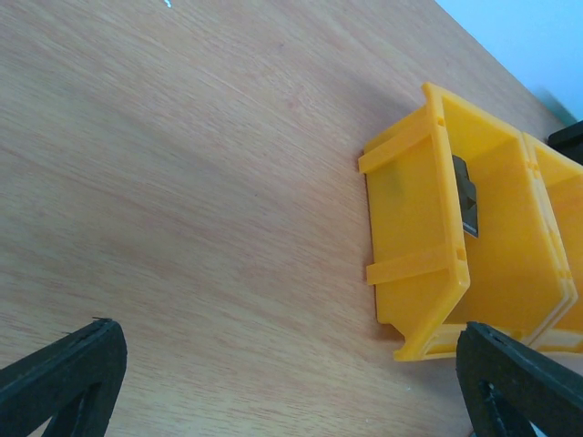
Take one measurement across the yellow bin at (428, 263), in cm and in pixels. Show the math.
Physical size ≈ 14.2 cm
Edge pixels: (372, 239), (546, 195)
Size in pixels = √((546 - 372)² + (239 - 195)²) = 179 px
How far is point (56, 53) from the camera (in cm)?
19.3
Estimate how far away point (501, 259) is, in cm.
27.9
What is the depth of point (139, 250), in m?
0.183
